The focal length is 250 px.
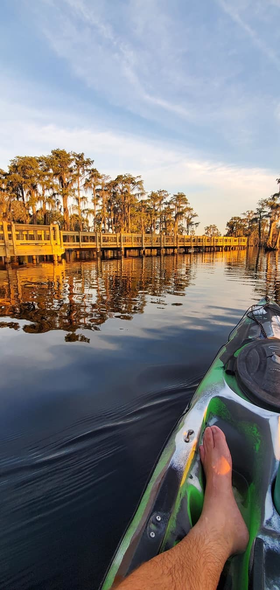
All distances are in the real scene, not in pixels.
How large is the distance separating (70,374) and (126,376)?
811 mm

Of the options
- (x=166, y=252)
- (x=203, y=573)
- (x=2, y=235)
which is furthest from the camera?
(x=166, y=252)

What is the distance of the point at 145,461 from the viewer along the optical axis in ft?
7.13

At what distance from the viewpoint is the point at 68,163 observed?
3812cm

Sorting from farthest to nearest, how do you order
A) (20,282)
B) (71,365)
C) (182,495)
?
(20,282)
(71,365)
(182,495)

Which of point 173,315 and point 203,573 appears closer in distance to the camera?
point 203,573

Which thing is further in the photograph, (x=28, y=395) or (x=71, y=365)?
(x=71, y=365)

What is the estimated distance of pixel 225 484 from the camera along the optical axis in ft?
4.69

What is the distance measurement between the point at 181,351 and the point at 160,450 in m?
2.16

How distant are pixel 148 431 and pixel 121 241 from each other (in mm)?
29748

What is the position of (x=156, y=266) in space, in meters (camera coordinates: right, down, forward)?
(1.31, -2.29, 19.97)

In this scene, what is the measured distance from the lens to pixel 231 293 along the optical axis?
31.2ft

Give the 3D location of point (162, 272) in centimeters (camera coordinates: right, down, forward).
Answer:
(143, -143, 1586)

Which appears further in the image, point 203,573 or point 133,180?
point 133,180

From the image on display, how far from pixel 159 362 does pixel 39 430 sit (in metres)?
1.97

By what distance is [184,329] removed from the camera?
18.0 feet

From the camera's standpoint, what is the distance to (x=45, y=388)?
3.21m

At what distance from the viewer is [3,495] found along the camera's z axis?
1.85 meters

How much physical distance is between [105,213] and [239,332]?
5198 centimetres

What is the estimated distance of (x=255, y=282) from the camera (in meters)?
12.1

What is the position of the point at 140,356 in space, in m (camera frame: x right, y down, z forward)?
(0.01, 1.02, 4.16)

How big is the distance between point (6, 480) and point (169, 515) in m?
1.48

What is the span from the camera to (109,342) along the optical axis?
4.74 meters
